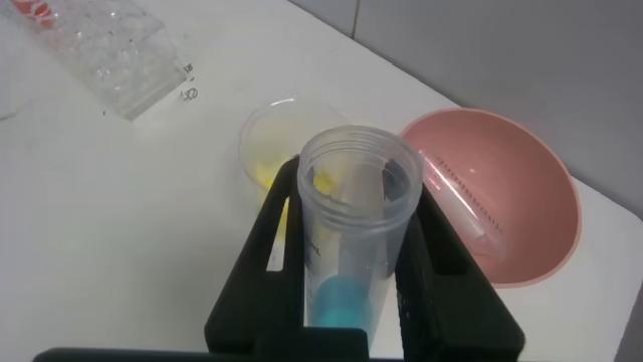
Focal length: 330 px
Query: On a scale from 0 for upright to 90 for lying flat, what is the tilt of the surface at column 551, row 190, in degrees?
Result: roughly 21°
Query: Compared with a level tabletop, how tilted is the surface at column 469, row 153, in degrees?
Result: roughly 43°
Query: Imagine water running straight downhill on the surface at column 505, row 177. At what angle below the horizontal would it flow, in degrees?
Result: roughly 45°
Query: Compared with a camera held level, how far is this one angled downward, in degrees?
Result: roughly 64°
